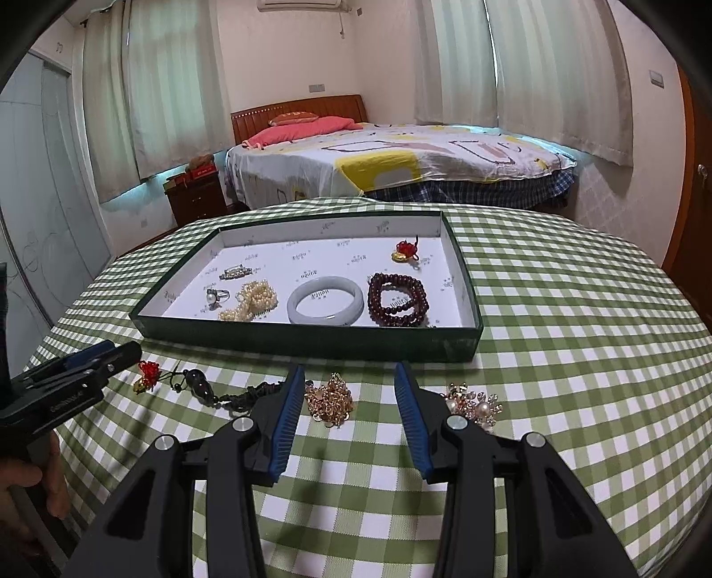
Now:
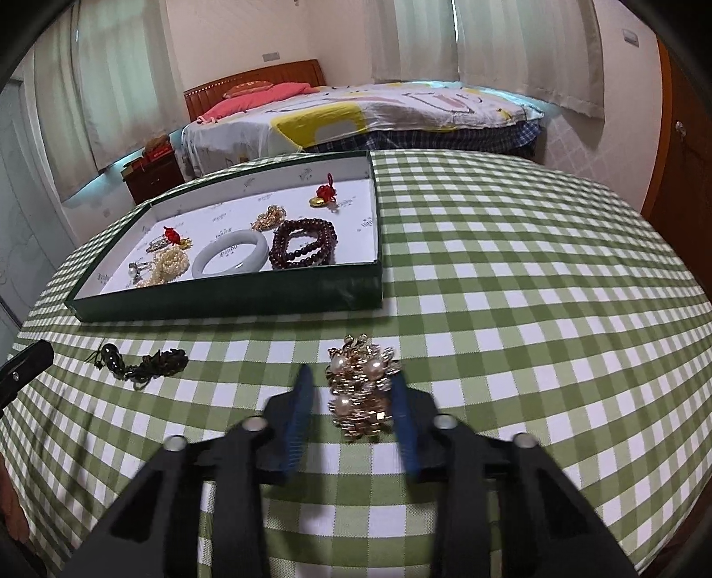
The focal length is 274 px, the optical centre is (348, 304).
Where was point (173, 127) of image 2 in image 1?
[218, 148]
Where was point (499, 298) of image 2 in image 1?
[554, 356]
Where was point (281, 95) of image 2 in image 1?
[326, 128]
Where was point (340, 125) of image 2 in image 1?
[397, 173]
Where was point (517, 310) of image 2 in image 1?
[567, 366]
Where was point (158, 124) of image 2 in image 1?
[203, 143]
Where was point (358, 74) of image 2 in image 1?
[400, 114]
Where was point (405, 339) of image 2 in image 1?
[491, 388]
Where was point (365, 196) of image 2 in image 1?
[441, 256]
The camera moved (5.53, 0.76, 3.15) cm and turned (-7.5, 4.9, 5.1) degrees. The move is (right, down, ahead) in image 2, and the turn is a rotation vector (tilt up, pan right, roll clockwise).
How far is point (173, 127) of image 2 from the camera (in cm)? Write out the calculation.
Match in image 1: (218, 148)
Lens distortion: too large to triangulate
Depth by eye: about 155.9 cm
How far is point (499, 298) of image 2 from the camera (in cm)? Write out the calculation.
Match in image 1: (554, 356)
Lens distortion: too large to triangulate
Depth by eye: about 15.3 cm
